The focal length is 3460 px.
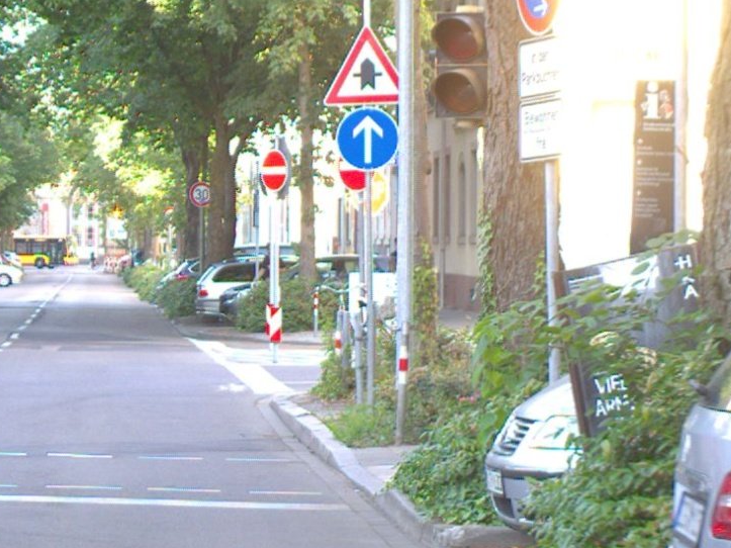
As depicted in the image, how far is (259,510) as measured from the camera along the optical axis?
21417mm

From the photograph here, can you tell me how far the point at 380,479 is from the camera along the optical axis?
2537cm

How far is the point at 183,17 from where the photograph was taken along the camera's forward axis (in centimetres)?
6909

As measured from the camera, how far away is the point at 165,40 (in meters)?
74.8
